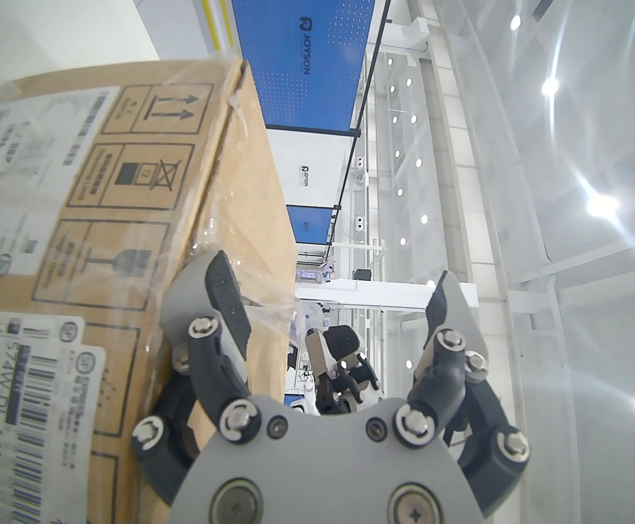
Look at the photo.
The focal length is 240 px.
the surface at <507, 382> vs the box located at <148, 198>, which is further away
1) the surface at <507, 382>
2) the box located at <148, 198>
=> 1
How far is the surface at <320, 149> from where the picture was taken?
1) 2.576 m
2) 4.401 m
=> 1
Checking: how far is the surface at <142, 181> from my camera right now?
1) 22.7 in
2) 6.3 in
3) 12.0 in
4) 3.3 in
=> 4
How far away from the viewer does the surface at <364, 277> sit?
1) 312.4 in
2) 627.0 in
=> 1
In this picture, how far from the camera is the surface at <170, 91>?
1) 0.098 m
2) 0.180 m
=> 1
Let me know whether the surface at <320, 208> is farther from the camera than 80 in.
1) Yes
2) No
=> 1
